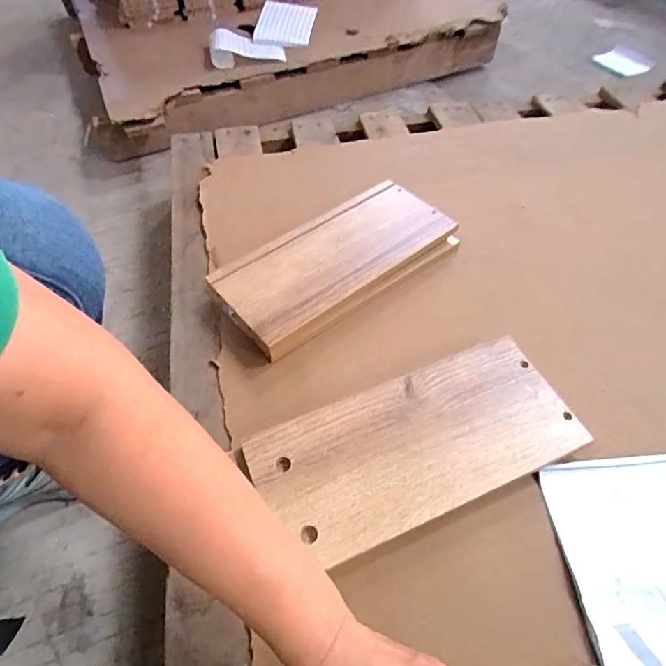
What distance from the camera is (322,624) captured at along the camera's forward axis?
0.808 ft

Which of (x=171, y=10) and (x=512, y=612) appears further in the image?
(x=171, y=10)

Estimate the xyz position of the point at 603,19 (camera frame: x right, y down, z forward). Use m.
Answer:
(0.769, -0.892, 1.270)

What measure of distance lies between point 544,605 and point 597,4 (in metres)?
1.59

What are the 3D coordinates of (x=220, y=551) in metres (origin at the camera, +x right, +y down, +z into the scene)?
(-0.060, 0.117, 0.240)

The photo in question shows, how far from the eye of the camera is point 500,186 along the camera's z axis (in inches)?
26.70

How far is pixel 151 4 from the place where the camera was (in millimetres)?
1154

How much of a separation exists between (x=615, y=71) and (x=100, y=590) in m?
1.48

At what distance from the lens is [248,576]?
0.24 m

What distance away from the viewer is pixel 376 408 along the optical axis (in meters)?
0.43

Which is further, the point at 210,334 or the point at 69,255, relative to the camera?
the point at 210,334

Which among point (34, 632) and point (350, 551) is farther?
point (34, 632)

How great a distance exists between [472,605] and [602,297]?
40.3 centimetres

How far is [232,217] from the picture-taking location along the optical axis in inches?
29.73

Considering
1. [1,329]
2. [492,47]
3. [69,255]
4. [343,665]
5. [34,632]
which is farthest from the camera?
[492,47]

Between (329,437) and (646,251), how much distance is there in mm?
510

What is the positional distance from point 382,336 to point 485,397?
0.438 ft

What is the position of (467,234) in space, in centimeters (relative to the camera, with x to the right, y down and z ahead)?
(18.3, -13.5, 60.9)

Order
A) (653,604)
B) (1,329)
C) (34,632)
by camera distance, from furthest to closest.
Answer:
1. (34,632)
2. (653,604)
3. (1,329)

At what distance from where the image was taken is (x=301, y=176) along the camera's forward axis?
2.556 feet

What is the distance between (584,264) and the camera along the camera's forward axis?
22.84 inches

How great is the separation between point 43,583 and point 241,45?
1.09 metres

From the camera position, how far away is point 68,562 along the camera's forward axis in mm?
493
